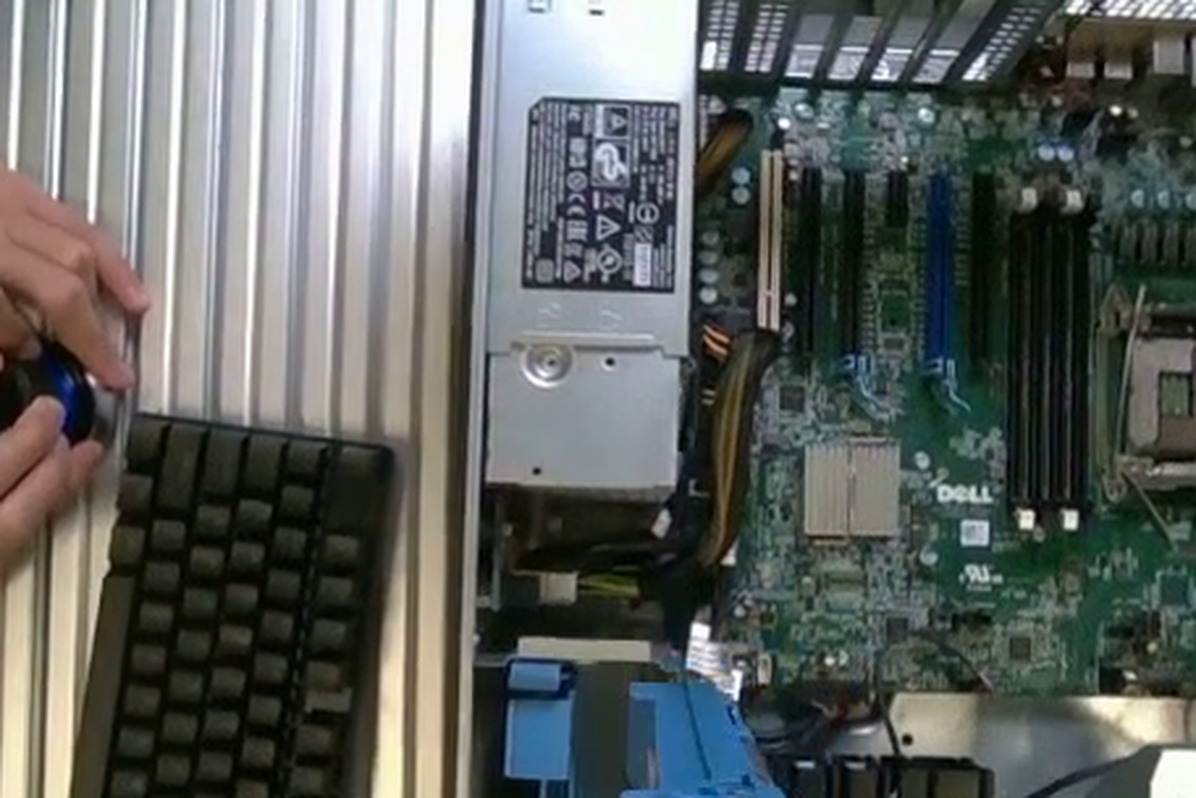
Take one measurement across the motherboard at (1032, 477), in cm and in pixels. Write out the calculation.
Real size ≈ 28.5 cm
Edges: (1027, 94), (1036, 693)
Apparent size = √((1036 − 1027)² + (693 − 94)²) = 599 px
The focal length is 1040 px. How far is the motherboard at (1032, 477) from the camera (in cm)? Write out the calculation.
Distance from the camera = focal length × real size ÷ apparent size = 1040 × 28.5 ÷ 599 = 49.5 cm
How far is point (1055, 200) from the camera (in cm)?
48.6
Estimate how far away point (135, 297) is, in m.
0.495
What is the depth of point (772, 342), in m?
0.414
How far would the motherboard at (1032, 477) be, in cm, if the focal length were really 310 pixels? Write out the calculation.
Distance from the camera = focal length × real size ÷ apparent size = 310 × 28.5 ÷ 599 = 14.7 cm
